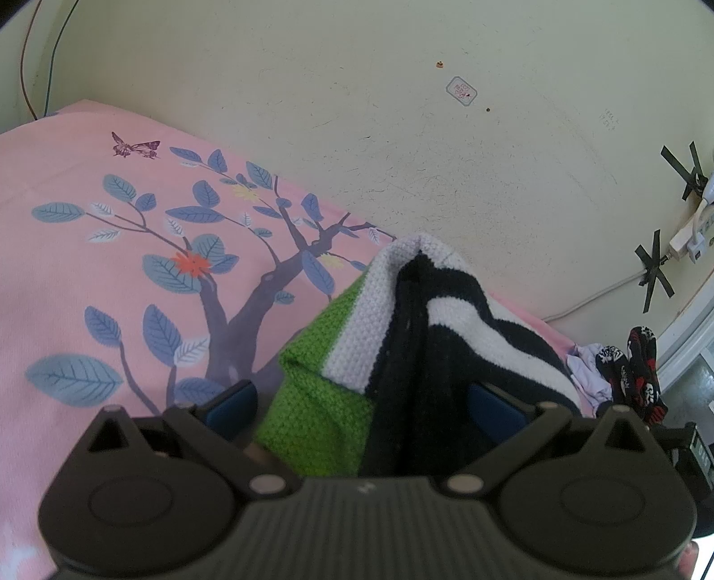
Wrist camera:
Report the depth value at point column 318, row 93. 13.0 inches.
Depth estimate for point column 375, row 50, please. 11.9 inches.
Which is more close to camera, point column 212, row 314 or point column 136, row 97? Point column 212, row 314.
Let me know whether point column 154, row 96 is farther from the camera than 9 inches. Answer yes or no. Yes.
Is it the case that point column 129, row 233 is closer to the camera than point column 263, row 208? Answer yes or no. Yes.
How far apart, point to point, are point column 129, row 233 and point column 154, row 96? 10.3 inches.
